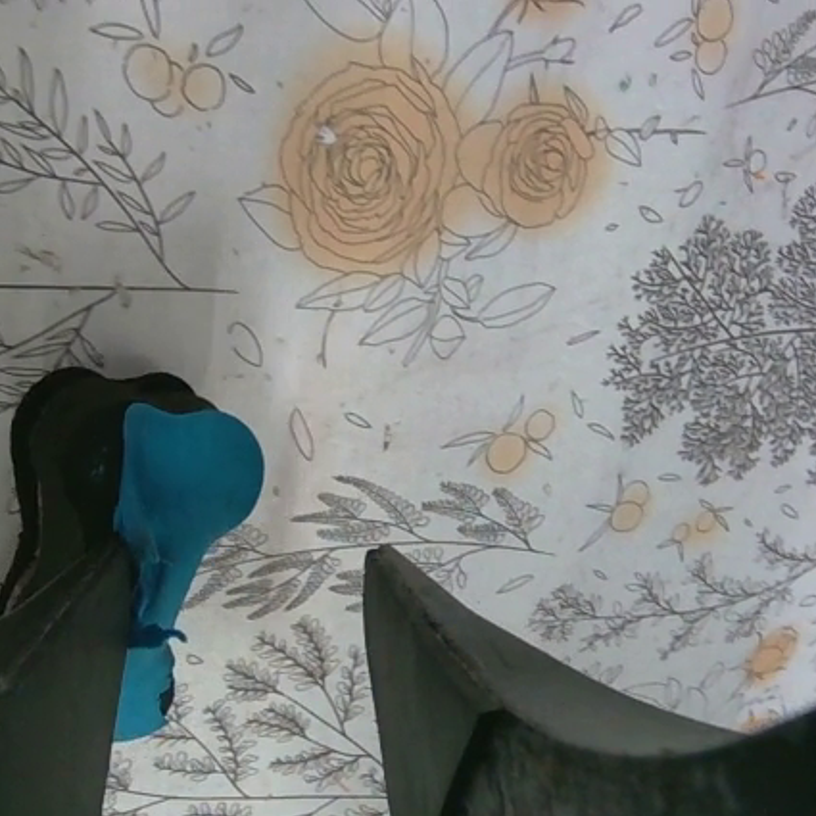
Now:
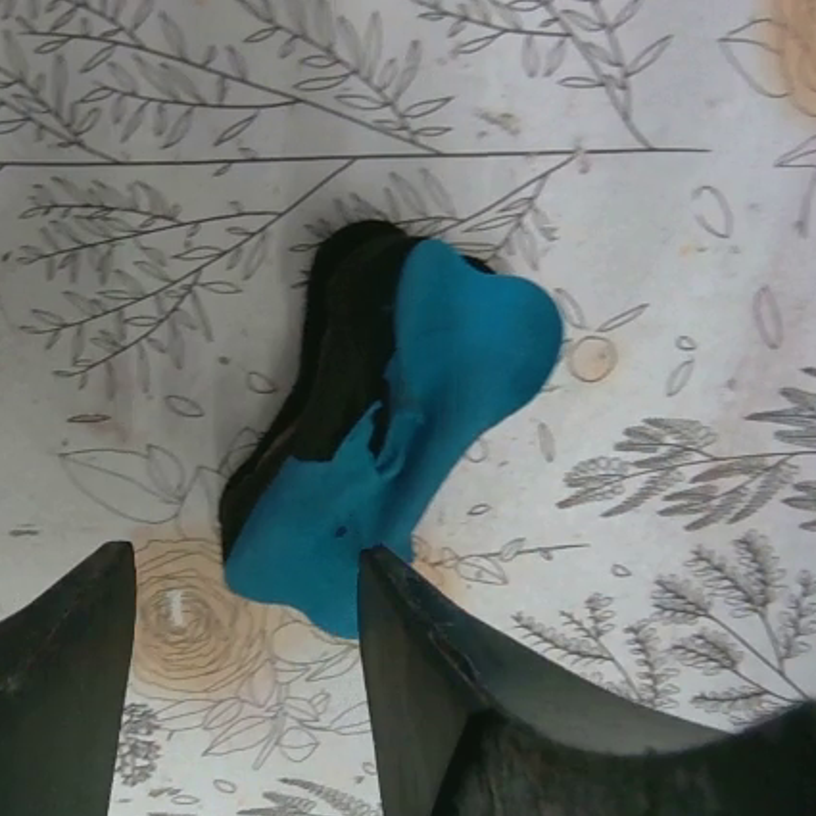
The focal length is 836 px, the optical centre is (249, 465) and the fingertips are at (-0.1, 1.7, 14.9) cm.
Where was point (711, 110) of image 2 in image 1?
[236, 258]
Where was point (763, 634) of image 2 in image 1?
[324, 702]
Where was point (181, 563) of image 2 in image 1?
out of view
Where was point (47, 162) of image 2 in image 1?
out of view
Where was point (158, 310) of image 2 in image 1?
out of view
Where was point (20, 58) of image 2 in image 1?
out of view
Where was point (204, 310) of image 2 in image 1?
out of view
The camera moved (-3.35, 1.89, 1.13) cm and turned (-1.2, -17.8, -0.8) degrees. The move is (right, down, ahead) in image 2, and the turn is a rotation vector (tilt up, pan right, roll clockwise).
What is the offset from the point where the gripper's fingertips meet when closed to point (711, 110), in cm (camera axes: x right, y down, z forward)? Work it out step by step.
Match in image 1: (236, 258)
Lens distortion: small
With the camera's turn undone = (236, 258) rotated by (1.2, 17.8, 0.8) degrees = (507, 231)
Parallax in x = 507 − 711 = -204 px
Pixels from centre = 507 − 249 = 258 px
Depth = (focal length × move right − pixels from centre × move ahead) ÷ parallax = (836 × (-3.35) − 258 × 1.13) ÷ (-204) = (-2800.6 − 291.54) ÷ (-204) = -3092.14 ÷ (-204) = 15.2 cm
Right of the camera ≈ 8.6 cm
Down from the camera ≈ -6.5 cm
Offset = (right, down, depth) − fingertips = (8.6, -6.5, 15.2) − (-0.1, 1.7, 14.9) = (8.7, -8.2, 0.3) cm
Would closing now pinch that exact spot? no
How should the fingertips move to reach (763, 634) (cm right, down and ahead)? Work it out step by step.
Match in image 1: (324, 702)
Lens distortion: small
With the camera's turn undone = (324, 702) rotated by (1.2, 17.8, 0.8) degrees = (598, 704)
Parallax in x = 598 − 763 = -165 px
Pixels from centre = 598 − 249 = 349 px
Depth = (focal length × move right − pixels from centre × move ahead) ÷ parallax = (836 × (-3.35) − 349 × 1.13) ÷ (-165) = (-2800.6 − 394.37) ÷ (-165) = -3194.97 ÷ (-165) = 19.4 cm
Right of the camera ≈ 12.1 cm
Down from the camera ≈ 4.0 cm
Offset = (right, down, depth) − fingertips = (12.1, 4.0, 19.4) − (-0.1, 1.7, 14.9) = (12.2, 2.3, 4.5) cm
Would closing now pinch that exact spot? no
